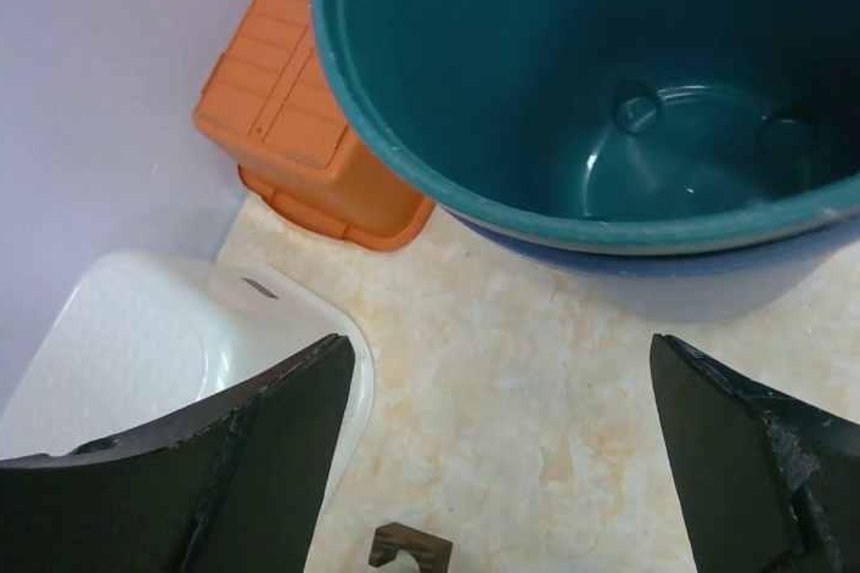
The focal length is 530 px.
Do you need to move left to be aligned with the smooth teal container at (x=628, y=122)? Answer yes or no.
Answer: no
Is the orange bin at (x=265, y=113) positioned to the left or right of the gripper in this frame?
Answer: left
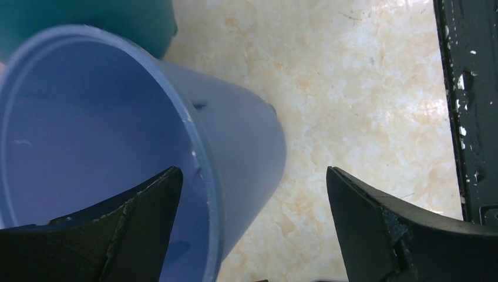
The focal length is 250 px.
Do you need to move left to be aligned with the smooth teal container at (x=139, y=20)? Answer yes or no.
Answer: yes
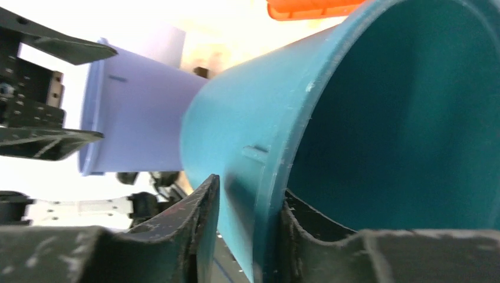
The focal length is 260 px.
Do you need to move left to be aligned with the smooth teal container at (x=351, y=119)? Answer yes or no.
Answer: no
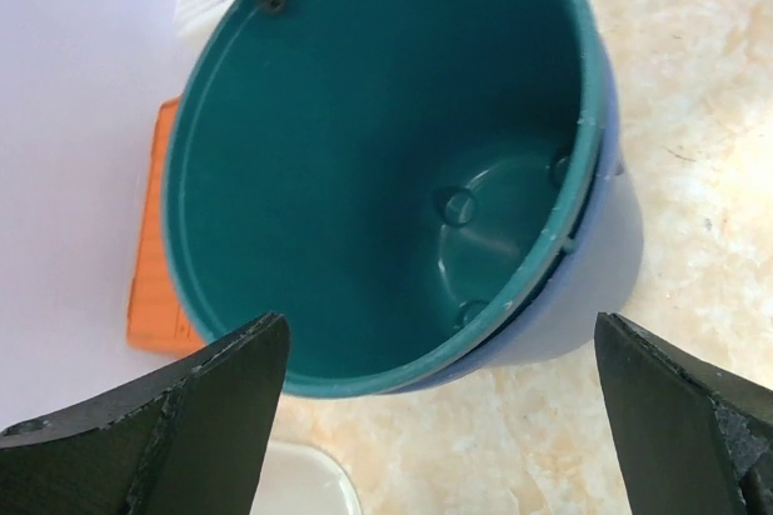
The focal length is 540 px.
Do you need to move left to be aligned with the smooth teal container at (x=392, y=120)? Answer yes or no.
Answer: yes
